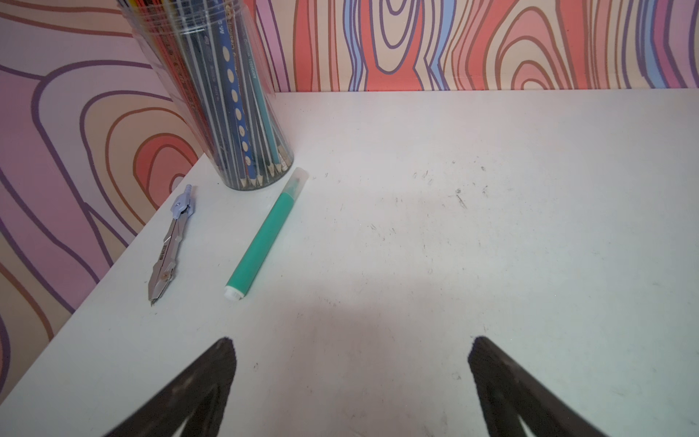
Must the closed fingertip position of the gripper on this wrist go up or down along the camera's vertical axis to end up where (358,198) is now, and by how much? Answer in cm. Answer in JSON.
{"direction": "up", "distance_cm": 6.6}

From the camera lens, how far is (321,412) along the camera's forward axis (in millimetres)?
142

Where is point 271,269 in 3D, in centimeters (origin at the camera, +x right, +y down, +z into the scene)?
(-6.5, 4.2, 20.4)

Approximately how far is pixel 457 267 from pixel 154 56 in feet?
0.876

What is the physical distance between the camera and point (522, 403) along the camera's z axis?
6.8 cm

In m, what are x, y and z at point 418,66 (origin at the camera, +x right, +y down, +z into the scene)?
(0.106, -0.214, 0.376)

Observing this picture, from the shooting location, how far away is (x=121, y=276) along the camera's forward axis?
216 mm

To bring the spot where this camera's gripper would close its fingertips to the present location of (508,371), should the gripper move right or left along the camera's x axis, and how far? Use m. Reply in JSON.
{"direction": "right", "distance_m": 0.049}

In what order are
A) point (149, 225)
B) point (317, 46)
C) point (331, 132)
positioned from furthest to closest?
point (317, 46)
point (331, 132)
point (149, 225)

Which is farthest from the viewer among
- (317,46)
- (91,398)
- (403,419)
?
(317,46)

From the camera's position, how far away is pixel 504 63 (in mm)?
354

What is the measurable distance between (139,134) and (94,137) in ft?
0.164

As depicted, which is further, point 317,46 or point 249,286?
point 317,46

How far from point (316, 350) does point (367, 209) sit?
4.72 inches

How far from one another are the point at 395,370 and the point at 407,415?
0.021 m

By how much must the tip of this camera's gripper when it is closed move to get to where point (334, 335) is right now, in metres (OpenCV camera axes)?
(-0.010, 0.027, 0.072)

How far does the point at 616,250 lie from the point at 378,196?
188 mm

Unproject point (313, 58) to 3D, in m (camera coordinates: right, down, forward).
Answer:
(-0.058, -0.237, 0.394)

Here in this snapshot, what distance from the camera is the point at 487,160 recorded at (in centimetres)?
25.9

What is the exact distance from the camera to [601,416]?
129 millimetres

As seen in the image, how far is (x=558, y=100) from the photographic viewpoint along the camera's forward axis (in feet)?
1.034

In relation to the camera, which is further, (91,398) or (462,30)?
(462,30)

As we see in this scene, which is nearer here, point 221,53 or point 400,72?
point 221,53

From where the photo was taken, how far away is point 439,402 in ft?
0.457

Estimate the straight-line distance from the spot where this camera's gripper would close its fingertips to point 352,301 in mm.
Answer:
85

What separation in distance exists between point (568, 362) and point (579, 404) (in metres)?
0.020

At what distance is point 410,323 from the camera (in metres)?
0.167
